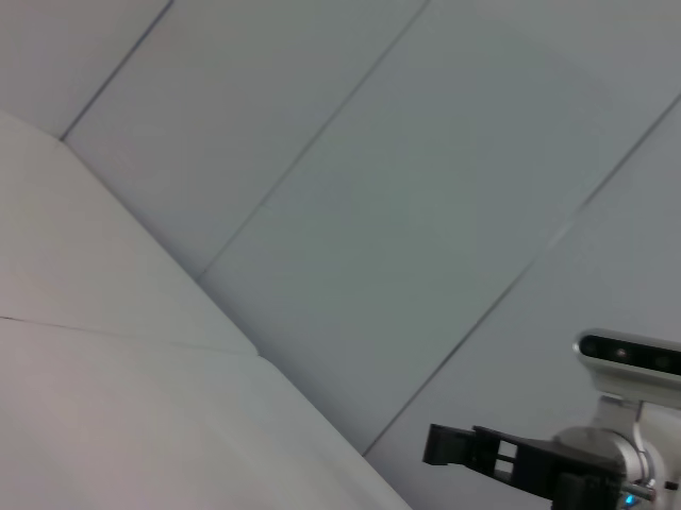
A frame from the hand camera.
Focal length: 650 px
In the depth comparison of the spot at (518, 339) and the spot at (97, 350), the closer one is the spot at (97, 350).
The picture puts the spot at (544, 79) at a depth of 954 millimeters.
Between the spot at (477, 300) and the spot at (175, 237), the one that lies farther from the camera is the spot at (175, 237).
Looking through the camera, the spot at (665, 162) is about 882 millimeters away.
